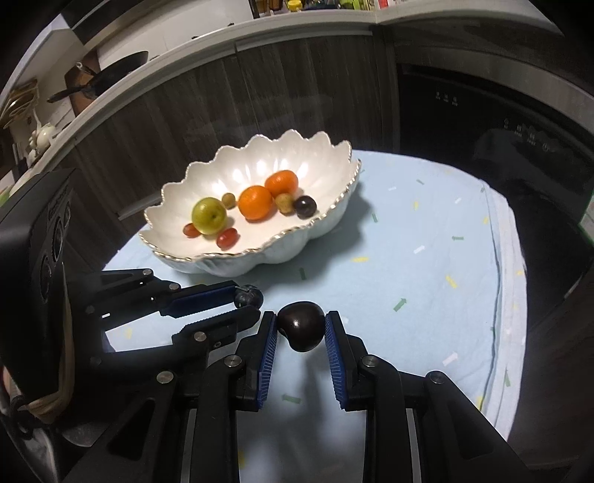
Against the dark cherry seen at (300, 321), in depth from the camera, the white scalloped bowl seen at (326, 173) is farther.
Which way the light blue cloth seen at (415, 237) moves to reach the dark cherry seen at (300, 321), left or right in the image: left.
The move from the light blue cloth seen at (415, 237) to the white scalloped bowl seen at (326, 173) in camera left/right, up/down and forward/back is 0.089 m left, 0.091 m up and 0.070 m forward.
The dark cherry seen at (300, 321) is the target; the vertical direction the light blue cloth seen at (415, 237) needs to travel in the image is down.
